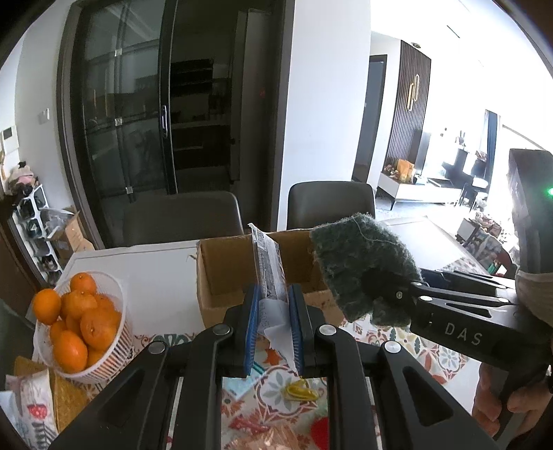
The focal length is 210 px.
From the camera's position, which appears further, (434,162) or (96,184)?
(434,162)

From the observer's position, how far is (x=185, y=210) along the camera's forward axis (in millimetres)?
574

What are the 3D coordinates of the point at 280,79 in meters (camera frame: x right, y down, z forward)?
(0.027, -0.898, 1.097)

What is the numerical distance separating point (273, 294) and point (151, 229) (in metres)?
0.566

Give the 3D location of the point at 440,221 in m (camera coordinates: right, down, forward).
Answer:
(2.400, -0.082, 2.452)

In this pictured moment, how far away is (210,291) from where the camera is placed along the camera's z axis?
1.322 feet

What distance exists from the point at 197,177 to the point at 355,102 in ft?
7.480

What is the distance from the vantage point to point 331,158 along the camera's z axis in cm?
149.4

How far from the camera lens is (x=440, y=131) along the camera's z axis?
2398mm

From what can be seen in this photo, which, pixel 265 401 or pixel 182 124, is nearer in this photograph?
pixel 265 401

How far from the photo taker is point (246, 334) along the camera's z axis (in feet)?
0.241

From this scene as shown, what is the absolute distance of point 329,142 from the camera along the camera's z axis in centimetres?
141.5

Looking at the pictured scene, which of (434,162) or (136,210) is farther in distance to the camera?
(434,162)

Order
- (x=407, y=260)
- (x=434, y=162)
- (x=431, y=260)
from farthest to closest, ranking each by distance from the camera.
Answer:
(x=434, y=162) → (x=431, y=260) → (x=407, y=260)

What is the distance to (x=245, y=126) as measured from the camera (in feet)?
4.685

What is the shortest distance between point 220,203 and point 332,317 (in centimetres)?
43.3

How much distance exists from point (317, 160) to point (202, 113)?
7.789 ft

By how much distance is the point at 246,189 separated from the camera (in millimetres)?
1715

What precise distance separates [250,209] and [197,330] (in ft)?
4.943

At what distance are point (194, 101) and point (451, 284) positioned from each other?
3.559 m

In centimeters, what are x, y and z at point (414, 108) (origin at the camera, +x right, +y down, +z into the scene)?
(187.4, -162.1, 215.6)

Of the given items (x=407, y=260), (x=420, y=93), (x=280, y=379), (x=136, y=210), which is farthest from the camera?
(x=420, y=93)

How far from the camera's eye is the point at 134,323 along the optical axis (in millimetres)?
340
